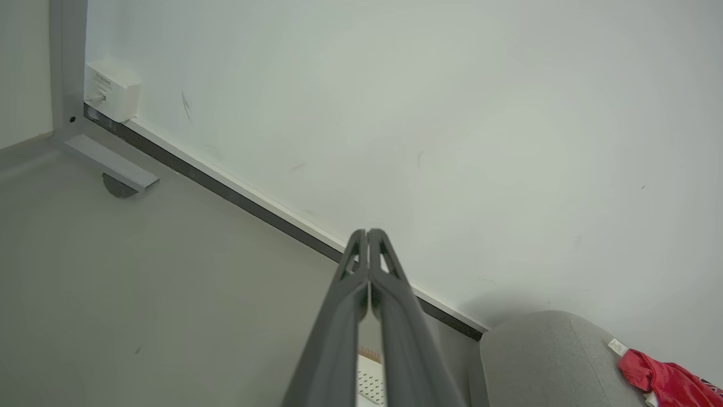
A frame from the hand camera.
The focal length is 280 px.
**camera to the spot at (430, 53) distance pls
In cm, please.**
roughly 47.1 cm

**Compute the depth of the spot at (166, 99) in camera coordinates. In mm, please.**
roughly 582 mm

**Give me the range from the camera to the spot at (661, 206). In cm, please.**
roughly 55.7 cm

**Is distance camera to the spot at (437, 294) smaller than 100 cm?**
yes

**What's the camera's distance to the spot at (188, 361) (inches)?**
roughly 17.3 in

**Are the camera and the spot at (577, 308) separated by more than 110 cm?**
no

